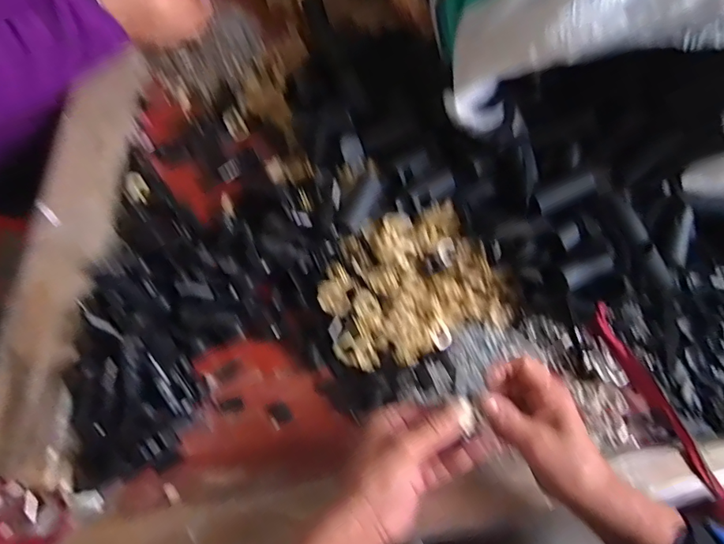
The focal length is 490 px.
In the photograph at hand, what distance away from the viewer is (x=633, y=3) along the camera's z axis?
37.3 cm

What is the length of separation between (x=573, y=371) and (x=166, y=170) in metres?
0.517

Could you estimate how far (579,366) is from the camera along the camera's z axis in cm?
49.1

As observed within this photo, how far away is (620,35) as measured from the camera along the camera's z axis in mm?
377

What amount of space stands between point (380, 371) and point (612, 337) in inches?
9.20

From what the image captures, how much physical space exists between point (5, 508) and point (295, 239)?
1.058 ft

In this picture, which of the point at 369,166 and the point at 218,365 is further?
the point at 369,166

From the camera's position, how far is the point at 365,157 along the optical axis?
1.762 feet

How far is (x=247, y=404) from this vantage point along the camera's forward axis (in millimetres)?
465

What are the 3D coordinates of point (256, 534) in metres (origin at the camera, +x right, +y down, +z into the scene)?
(-0.080, 0.200, 0.380)

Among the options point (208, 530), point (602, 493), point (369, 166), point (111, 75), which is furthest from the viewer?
point (111, 75)

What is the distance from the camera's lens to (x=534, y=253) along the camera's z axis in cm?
48.4

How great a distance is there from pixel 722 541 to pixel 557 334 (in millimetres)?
218

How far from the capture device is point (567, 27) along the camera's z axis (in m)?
0.391

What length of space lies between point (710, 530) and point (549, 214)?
30.1 cm

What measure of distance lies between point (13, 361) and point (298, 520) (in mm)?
292

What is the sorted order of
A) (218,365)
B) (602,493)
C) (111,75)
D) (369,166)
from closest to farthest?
(602,493)
(218,365)
(369,166)
(111,75)

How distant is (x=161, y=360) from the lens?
17.04 inches

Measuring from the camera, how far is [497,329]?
50.2cm

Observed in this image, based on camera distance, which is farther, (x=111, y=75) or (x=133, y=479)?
(x=111, y=75)

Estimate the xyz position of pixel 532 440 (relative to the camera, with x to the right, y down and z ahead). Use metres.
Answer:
(0.121, 0.119, 0.347)

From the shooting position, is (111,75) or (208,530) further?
(111,75)

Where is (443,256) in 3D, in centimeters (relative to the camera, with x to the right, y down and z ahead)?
(8.6, -1.7, 51.8)
